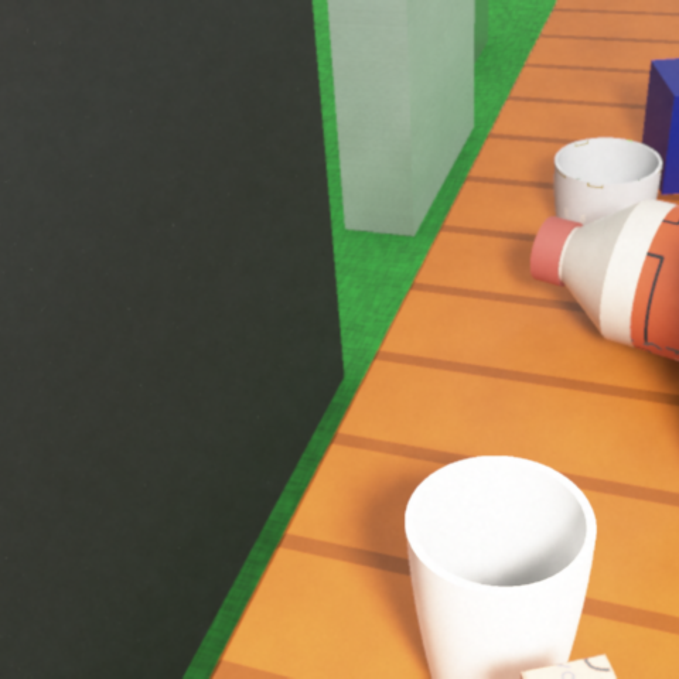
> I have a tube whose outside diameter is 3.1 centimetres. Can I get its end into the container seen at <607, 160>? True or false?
True.
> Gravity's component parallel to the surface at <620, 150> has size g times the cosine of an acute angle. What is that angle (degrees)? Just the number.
1
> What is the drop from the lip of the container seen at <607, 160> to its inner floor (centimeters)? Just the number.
3.4
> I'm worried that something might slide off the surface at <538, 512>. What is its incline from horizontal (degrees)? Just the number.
87
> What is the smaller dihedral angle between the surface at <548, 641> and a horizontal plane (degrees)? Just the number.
86
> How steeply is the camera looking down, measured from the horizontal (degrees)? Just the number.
36
